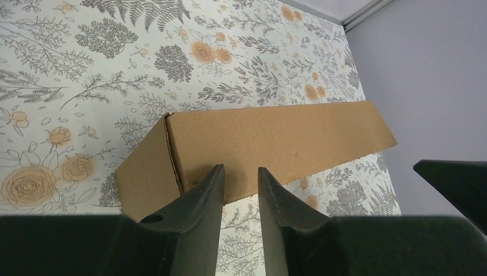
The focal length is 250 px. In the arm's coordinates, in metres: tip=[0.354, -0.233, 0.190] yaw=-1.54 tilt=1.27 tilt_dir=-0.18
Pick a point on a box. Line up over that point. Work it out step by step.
Box: at (294, 139)
Where the gripper would land: (233, 173)
Offset right in the image ~ 0.054 m
Offset up in the image ~ 0.032 m
Image right, in the arm's axes = (cos(yaw), sin(yaw)) = (cos(-1.54), sin(-1.54)) = (0.031, -1.000)
Image up, in the arm's axes = (-sin(yaw), cos(yaw)) = (1.000, 0.031)
Move = offset right * image right + offset up * image up = 0.054 * (0.031, -1.000) + 0.032 * (1.000, 0.031) = (0.034, -0.053) m
New position = tip + move = (0.354, -0.233) + (0.034, -0.053) = (0.388, -0.286) m
Length of the move = sqrt(0.034**2 + (-0.053)**2) = 0.063 m
Lined up before moving (within 0.02 m)? 0.063 >= 0.02, so no
